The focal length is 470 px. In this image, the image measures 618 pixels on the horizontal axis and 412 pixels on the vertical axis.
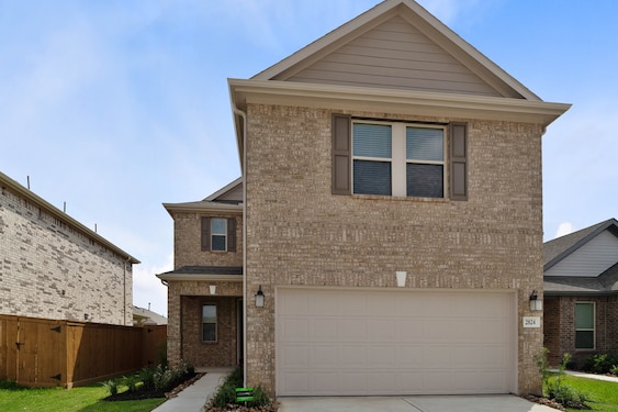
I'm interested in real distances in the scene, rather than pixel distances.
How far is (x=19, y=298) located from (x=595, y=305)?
18700 mm

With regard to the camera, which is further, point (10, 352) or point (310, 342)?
point (10, 352)

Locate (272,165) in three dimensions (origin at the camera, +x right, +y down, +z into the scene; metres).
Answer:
(-0.70, -0.78, 9.02)

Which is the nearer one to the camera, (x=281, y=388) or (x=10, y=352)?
(x=281, y=388)

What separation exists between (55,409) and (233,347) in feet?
24.4

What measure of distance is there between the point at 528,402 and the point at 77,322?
34.3 feet

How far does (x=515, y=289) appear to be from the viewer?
9.66 m

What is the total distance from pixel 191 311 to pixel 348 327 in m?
8.17

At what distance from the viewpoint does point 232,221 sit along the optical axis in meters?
16.7

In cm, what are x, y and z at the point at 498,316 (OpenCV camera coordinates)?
(388, 226, 975)

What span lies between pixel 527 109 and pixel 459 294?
404 centimetres

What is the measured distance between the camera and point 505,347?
9710 millimetres

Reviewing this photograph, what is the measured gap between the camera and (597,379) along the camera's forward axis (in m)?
13.6

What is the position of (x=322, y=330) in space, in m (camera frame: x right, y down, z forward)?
(0.25, 2.41, 9.21)

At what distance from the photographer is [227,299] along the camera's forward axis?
16.0 metres

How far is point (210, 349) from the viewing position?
15.8 m

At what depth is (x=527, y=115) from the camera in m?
9.83

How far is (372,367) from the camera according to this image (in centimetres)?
927

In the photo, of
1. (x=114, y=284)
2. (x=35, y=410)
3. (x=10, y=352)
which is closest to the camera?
(x=35, y=410)

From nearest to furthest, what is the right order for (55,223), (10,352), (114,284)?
(10,352)
(55,223)
(114,284)

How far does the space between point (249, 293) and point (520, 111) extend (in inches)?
259

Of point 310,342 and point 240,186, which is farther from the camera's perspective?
point 240,186

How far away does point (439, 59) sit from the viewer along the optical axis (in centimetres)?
1008
